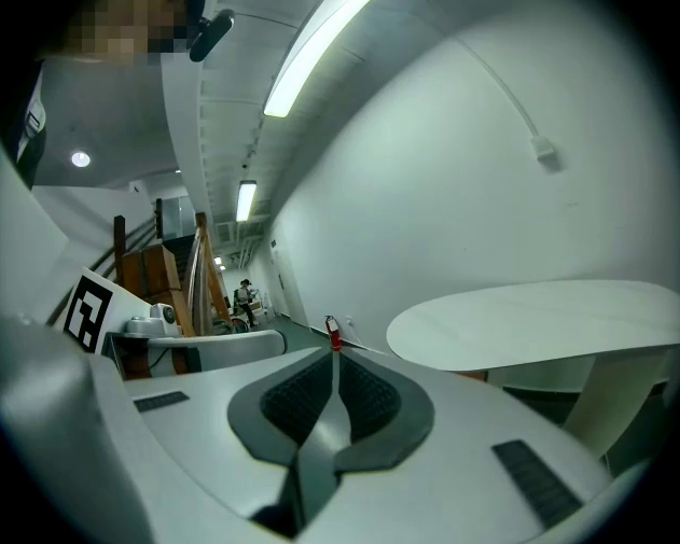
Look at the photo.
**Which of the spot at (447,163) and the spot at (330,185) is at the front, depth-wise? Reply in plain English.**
Closer: the spot at (447,163)

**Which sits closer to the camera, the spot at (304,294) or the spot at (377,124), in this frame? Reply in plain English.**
It's the spot at (377,124).

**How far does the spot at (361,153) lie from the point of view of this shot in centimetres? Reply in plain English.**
Looks like 107.5 cm.

